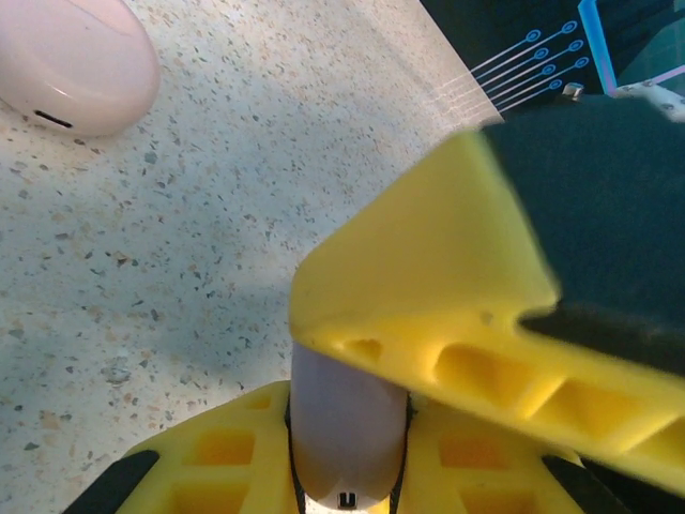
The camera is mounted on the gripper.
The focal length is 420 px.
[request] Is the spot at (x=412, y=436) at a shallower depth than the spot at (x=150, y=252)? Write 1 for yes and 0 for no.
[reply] 1
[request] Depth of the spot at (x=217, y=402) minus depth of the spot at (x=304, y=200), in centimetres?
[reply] About -6.6 cm
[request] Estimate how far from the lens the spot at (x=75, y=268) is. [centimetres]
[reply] About 11.4 cm
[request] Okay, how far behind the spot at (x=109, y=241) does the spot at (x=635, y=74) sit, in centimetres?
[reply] About 47.5 cm
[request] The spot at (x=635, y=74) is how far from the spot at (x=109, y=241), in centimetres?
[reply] About 73.3 cm
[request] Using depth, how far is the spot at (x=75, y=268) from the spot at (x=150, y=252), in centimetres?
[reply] About 2.3 cm
